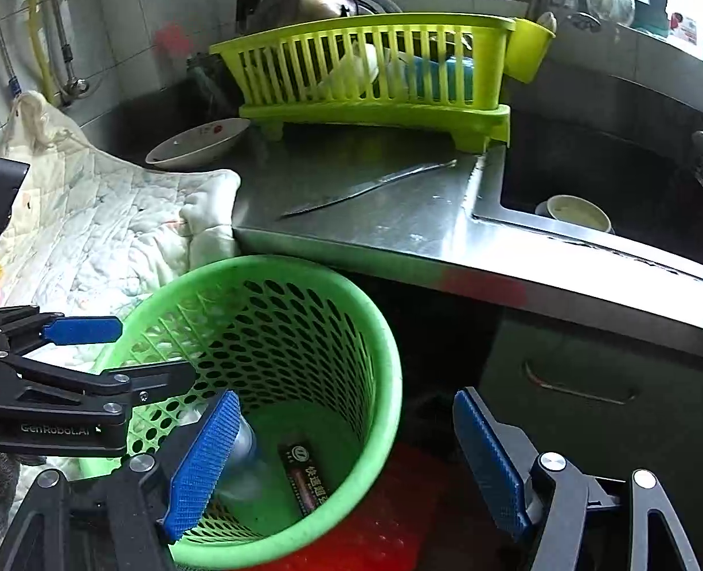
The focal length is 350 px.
Prompt: What is the true 3D distance from the spot at (x=155, y=429) to the spot at (x=181, y=358), in cm? Roughly is fine.
Response: About 8 centimeters

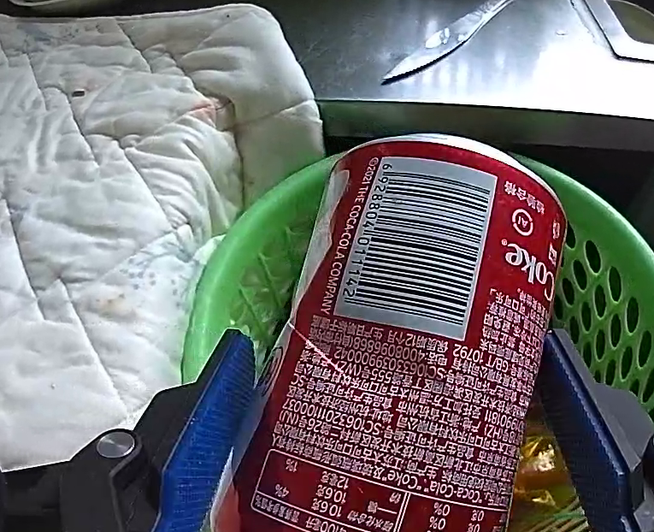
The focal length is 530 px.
Prompt: What is the true 3D distance from the spot at (x=92, y=104) to the spot at (x=466, y=226), in cm? Roughly is fine.
Response: About 27 centimeters

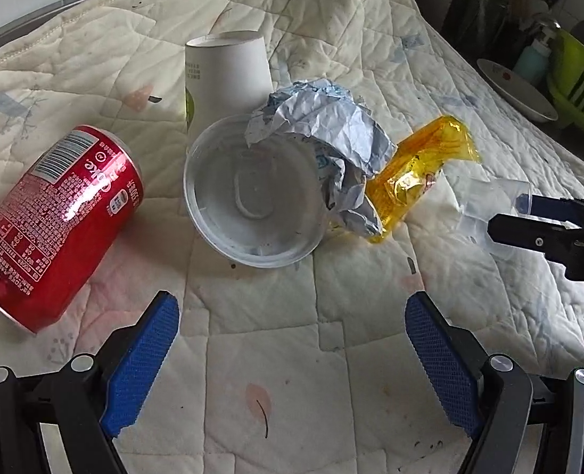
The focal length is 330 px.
Prompt: What is the true 3D distance from the spot at (x=536, y=55) to the spot at (x=237, y=87), in cm? Roughly is fine.
Response: About 67 centimeters

